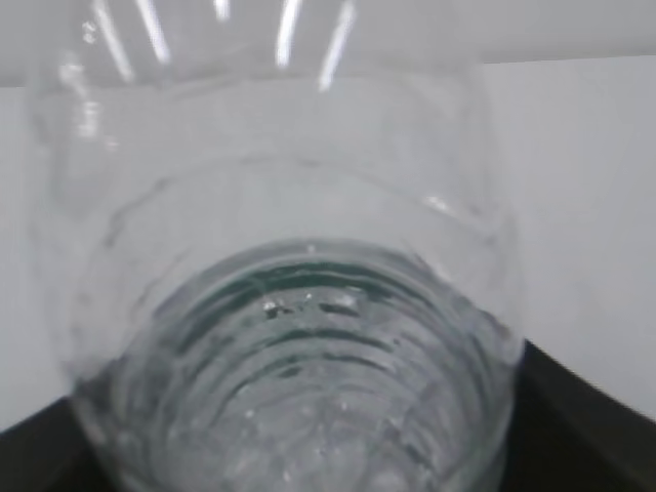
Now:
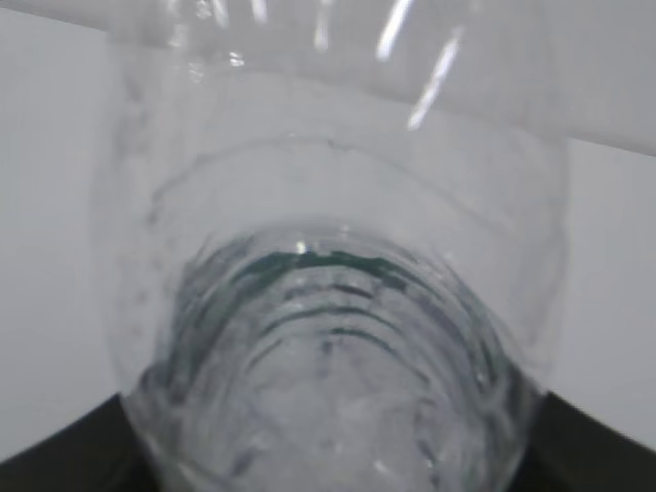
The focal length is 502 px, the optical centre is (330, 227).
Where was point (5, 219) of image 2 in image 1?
out of view
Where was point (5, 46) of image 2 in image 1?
out of view
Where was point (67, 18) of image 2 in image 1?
out of view
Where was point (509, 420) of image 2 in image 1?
on the gripper
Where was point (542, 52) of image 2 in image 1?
out of view
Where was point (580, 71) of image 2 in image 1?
out of view
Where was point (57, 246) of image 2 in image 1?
out of view
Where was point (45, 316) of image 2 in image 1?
out of view
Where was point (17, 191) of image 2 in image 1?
out of view
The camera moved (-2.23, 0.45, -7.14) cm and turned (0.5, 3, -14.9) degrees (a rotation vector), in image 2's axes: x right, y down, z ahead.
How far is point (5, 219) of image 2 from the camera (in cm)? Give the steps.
Match in image 1: out of view, so can't triangulate
Depth ≈ 26.8 cm
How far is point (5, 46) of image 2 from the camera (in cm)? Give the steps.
Match in image 1: out of view, so can't triangulate
Depth ≈ 42.0 cm
